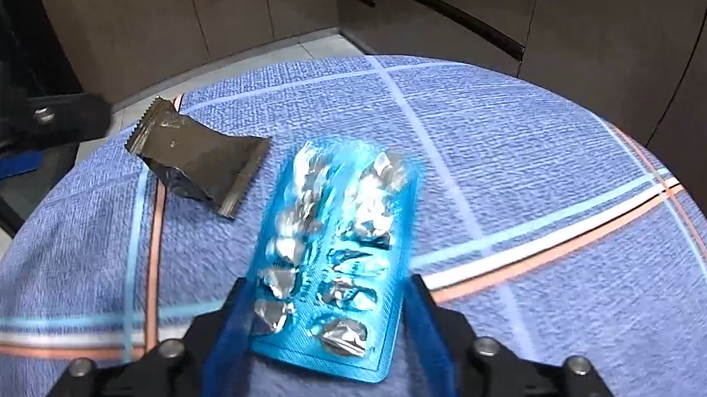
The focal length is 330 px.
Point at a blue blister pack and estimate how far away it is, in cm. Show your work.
Position in the image: (328, 273)
Endpoints: (258, 242), (407, 269)
Size in the image = sqrt((407 - 258)^2 + (269 - 242)^2) = 151 px
Physical size: about 5.9 cm
Depth = focal length * physical size / size in the image = 330 * 5.9 / 151 = 12.9 cm
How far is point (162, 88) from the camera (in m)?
1.275
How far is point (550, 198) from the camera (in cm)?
13.9
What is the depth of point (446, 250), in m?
0.128
